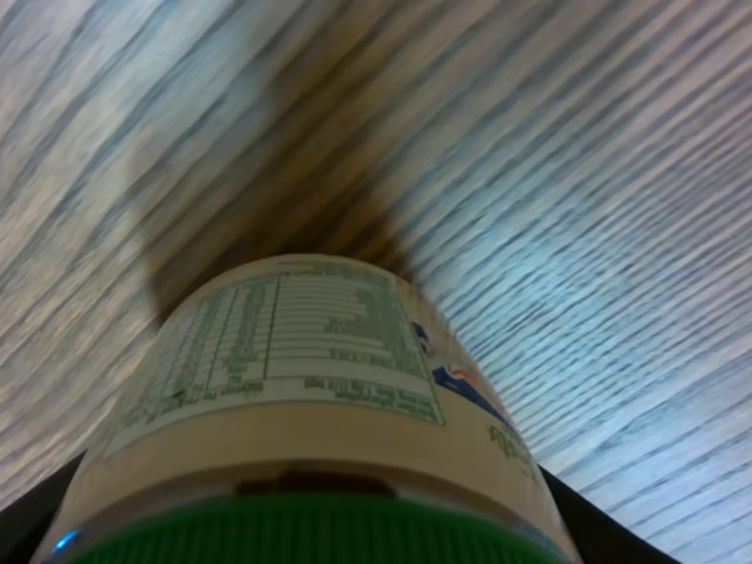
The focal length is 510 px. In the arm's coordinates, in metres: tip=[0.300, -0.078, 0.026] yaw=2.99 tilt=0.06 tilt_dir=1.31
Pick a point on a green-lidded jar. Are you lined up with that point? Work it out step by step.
Green-lidded jar: at (304, 441)
Spot straight below the gripper: (312, 357)
Offset right in the image: about 0.000 m
Offset up in the image: about 0.031 m (as if seen from straight overhead; perspective puts the point's pixel below the landing spot)
Image right, in the arm's axes = (cos(yaw), sin(yaw)) = (cos(2.99), sin(2.99)) = (-0.989, 0.151)
Image up, in the arm's axes = (-sin(yaw), cos(yaw)) = (-0.151, -0.989)
Move = offset right * image right + offset up * image up = 0.000 * (-0.989, 0.151) + 0.031 * (-0.151, -0.989) = (-0.005, -0.031) m
Target = tip + move = (0.300, -0.078) + (-0.005, -0.031) = (0.295, -0.109) m
Distance to move = sqrt((-0.005)^2 + (-0.031)^2) = 0.031 m
Lined up (within 0.02 m)? 0.031 >= 0.02, so no
